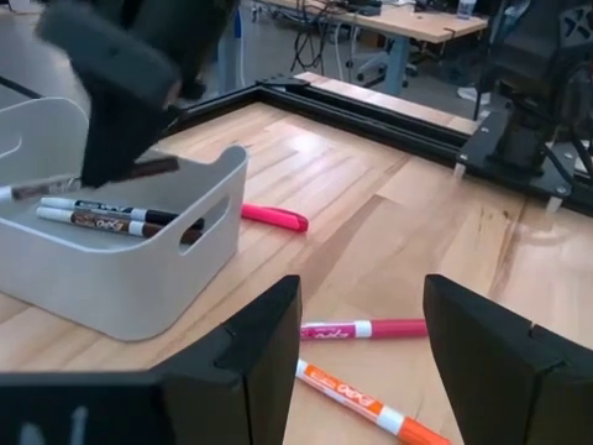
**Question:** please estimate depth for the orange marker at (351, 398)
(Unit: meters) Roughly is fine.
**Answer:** 0.22 meters.

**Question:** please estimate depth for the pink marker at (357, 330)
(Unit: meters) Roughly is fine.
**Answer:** 0.26 meters.

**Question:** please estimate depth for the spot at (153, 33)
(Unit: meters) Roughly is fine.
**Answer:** 0.23 meters.

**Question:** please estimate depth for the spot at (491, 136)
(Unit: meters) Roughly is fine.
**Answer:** 0.49 meters.

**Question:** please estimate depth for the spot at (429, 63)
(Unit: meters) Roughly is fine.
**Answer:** 3.22 meters.

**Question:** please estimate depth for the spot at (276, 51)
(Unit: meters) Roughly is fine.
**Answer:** 3.41 meters.

